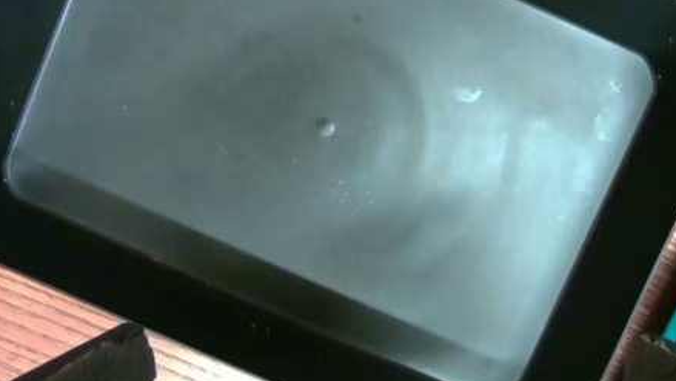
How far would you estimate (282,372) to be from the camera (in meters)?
0.20

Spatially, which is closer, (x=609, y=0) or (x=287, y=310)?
(x=609, y=0)

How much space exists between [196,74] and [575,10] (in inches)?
6.50

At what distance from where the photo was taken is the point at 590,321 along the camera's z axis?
0.19m

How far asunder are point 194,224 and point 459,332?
0.13 metres

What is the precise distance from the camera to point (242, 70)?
225 mm

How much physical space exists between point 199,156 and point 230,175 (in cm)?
1.6

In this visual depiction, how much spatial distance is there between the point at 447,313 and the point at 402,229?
0.142 ft

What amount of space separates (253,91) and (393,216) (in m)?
0.08

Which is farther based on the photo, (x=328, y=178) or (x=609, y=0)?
(x=328, y=178)

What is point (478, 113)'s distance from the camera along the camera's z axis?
0.699 feet

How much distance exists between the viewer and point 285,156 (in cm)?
22.6

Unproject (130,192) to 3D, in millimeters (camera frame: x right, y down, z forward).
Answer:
(-93, 0, 236)

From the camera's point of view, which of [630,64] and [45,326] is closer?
[630,64]

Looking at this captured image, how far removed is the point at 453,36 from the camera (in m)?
0.21

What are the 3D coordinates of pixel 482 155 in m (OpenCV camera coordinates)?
(0.064, -0.016, 0.214)

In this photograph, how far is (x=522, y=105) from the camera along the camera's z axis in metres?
0.21

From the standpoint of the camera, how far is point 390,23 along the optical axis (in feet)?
0.70

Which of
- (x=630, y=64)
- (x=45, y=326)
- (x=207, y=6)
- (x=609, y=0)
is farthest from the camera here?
(x=45, y=326)

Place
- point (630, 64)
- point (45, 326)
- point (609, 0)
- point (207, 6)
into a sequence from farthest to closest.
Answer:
point (45, 326), point (207, 6), point (630, 64), point (609, 0)

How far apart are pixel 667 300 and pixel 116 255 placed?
0.25 meters

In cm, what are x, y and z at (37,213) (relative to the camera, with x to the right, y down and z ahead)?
(-13.4, 1.0, 24.0)

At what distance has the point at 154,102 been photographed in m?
0.23
